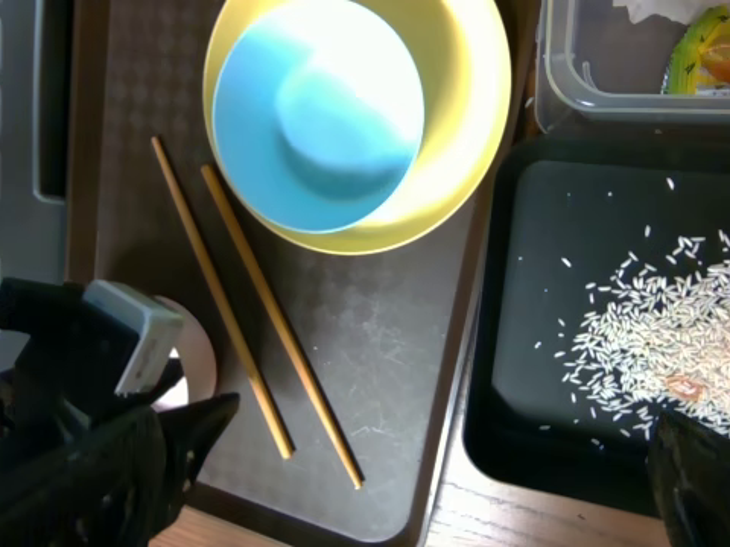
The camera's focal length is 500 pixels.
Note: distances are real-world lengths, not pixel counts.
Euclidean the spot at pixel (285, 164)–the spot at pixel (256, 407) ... 17.2 cm
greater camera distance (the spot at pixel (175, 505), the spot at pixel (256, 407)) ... the spot at pixel (256, 407)
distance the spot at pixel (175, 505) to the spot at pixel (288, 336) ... 11.6 cm
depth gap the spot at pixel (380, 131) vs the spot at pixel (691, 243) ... 4.4 cm
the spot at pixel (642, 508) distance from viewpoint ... 25.5 cm
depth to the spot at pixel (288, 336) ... 33.6 cm
